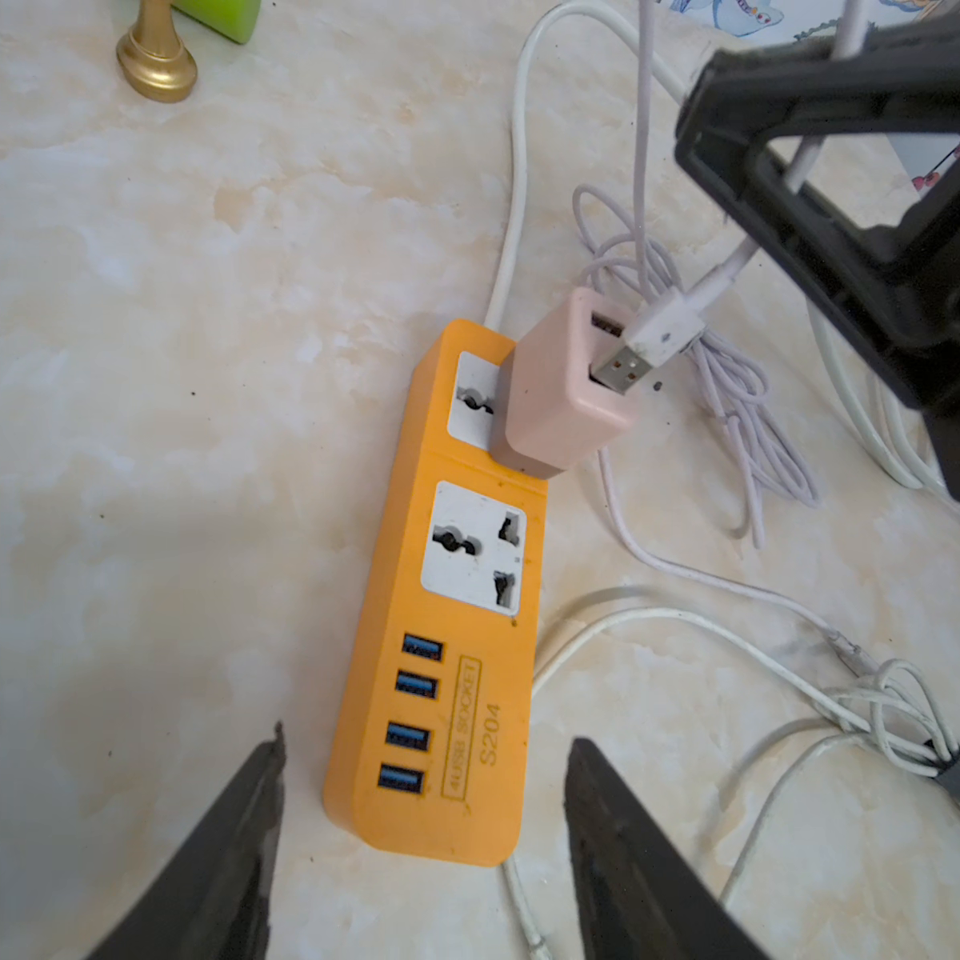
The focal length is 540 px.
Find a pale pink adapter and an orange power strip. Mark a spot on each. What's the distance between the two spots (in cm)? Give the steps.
Pale pink adapter: pixel (561, 414), depth ≈ 15.1 cm
Orange power strip: pixel (428, 758), depth ≈ 14.0 cm
Difference in the image plane ≈ 9.3 cm
Depth difference = 15.1 - 14.0 = 1.1 cm
Straight-line distance = √(difference in the image plane² + depth difference²) = √(9.3² + 1.1²) = 9.4 cm
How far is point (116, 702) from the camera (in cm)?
14.7
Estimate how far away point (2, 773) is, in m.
0.133
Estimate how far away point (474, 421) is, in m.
0.181
